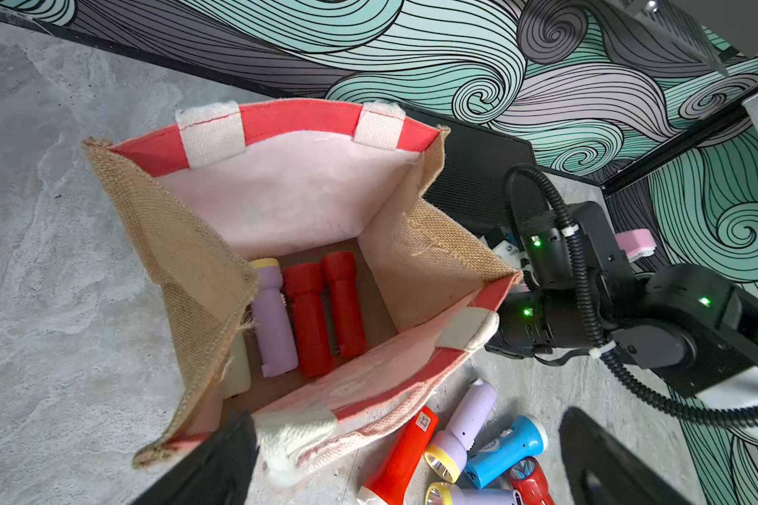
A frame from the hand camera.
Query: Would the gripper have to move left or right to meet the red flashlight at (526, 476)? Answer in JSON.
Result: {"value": "right"}
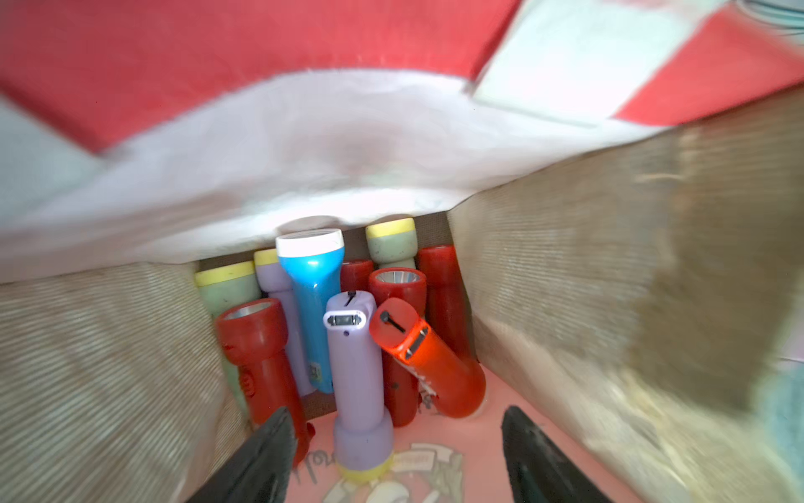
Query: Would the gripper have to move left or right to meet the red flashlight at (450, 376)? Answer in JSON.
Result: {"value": "right"}
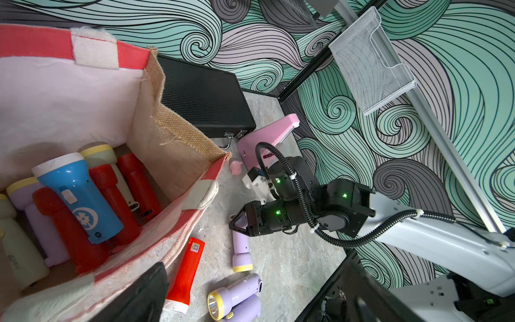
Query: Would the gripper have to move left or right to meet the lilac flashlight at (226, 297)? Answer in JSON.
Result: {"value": "left"}
